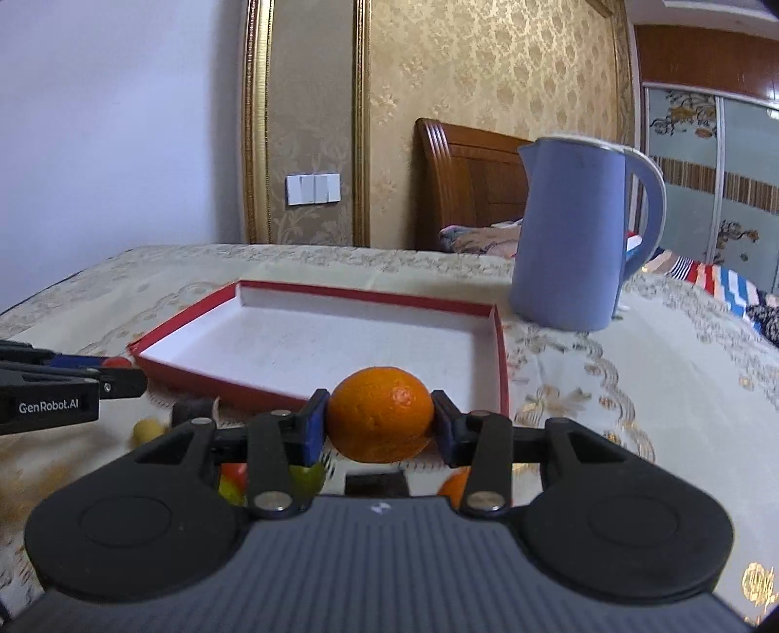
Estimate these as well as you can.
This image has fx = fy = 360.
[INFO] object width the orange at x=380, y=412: 0.036 m
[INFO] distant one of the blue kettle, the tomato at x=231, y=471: the blue kettle
